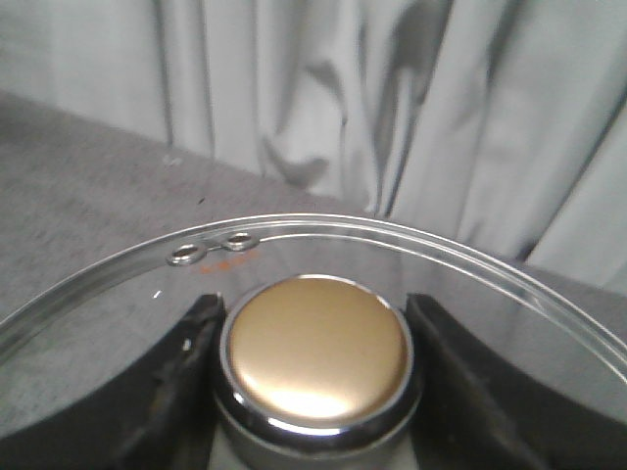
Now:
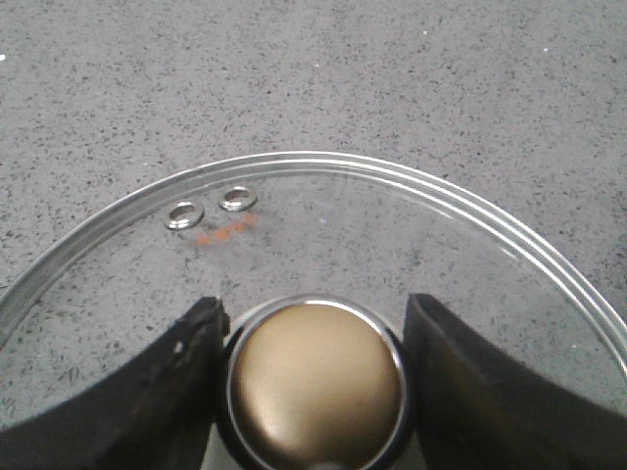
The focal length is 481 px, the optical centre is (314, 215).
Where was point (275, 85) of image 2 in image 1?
hidden
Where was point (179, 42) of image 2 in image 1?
hidden
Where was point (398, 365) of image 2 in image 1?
moved
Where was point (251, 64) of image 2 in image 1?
hidden
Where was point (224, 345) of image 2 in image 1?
on the gripper
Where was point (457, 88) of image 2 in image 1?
hidden
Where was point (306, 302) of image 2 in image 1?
moved
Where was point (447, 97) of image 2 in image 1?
hidden
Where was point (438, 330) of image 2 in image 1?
on the gripper
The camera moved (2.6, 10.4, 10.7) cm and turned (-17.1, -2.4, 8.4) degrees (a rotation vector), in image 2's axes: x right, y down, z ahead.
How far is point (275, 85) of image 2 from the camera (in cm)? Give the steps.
Same point in image 1: hidden, so can't triangulate
Depth by eye: about 27.6 cm
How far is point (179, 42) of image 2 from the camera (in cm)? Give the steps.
Same point in image 1: hidden, so can't triangulate
Depth by eye: about 29.6 cm
